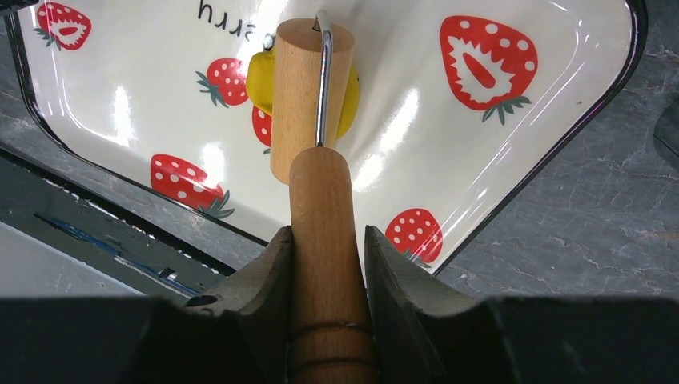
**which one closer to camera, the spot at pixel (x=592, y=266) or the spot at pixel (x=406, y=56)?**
spot at pixel (x=406, y=56)

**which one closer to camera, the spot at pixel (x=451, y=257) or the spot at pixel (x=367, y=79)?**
spot at pixel (x=367, y=79)

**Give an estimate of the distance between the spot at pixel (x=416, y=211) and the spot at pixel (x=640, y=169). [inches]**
5.5

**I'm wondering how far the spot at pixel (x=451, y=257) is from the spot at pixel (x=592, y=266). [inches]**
4.0

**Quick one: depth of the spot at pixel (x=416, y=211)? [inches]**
10.3

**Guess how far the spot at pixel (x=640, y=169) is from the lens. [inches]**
8.2

